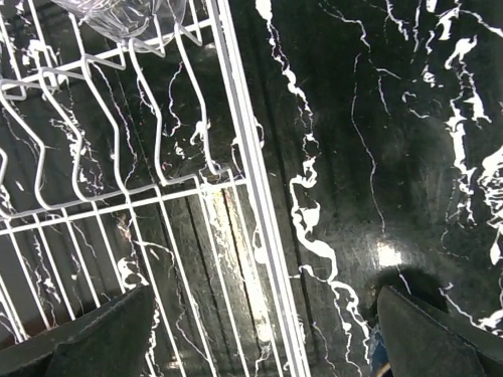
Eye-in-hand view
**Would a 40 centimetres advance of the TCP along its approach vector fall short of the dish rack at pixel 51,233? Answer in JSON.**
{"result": false}

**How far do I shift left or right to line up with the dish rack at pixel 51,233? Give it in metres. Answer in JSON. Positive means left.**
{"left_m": 0.20}

